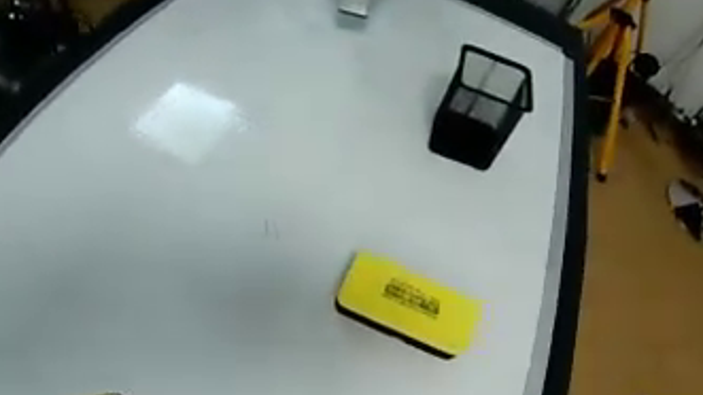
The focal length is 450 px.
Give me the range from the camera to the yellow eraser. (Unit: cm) 34 cm
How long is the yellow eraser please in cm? 11 cm
